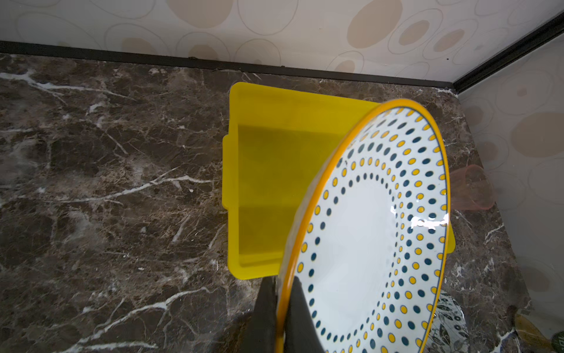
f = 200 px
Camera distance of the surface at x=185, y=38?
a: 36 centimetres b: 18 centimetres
a
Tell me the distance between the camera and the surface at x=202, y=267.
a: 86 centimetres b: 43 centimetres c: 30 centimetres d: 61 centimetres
c
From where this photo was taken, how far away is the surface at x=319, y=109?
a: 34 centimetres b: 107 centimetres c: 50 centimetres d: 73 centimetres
a
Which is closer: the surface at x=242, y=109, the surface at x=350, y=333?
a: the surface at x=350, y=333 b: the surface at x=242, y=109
a
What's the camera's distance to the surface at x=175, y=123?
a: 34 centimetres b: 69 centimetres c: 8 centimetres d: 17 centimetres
a
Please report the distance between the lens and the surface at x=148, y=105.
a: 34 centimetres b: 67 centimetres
a
